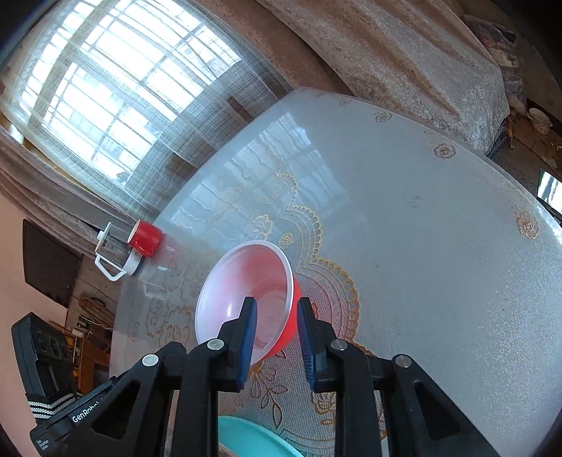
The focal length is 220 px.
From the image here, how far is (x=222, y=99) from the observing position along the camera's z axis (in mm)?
741

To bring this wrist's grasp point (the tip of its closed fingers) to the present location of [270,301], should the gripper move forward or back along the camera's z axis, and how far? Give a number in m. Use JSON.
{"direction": "forward", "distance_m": 0.083}

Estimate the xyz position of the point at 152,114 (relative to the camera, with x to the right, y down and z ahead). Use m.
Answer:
(-0.584, -0.617, 0.755)

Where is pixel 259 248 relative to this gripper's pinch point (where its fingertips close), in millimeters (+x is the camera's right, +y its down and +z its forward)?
(-17, -34, 65)

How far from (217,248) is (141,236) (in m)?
0.326

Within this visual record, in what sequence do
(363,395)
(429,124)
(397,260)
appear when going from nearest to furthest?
1. (363,395)
2. (397,260)
3. (429,124)

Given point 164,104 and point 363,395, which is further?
point 164,104

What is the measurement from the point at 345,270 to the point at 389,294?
0.048 m

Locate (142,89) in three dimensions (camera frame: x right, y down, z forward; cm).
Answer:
(-61.8, -72.0, 64.8)

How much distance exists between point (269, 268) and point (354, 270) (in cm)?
7.9

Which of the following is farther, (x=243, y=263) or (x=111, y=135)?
(x=111, y=135)

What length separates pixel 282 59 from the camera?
21.57 inches

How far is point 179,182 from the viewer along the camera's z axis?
0.955 metres

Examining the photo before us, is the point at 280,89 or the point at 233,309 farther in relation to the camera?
the point at 280,89

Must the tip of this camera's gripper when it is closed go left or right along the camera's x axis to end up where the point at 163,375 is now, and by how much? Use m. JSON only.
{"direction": "left", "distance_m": 0.042}

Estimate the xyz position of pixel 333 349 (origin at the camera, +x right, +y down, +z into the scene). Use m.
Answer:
(0.021, 0.039, 0.072)

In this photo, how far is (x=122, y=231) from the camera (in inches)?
23.08

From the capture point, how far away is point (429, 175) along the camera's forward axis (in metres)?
0.169

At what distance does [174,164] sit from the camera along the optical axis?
910 mm

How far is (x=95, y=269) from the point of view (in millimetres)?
1222

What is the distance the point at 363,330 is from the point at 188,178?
1.047 m

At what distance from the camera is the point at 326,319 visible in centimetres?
17.5

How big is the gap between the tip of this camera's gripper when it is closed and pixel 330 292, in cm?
7.4

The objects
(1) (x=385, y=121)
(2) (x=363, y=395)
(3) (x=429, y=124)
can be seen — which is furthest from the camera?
(1) (x=385, y=121)

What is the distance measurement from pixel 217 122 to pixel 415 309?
949mm

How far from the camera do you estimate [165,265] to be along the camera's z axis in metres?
0.462

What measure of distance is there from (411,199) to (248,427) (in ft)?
0.861
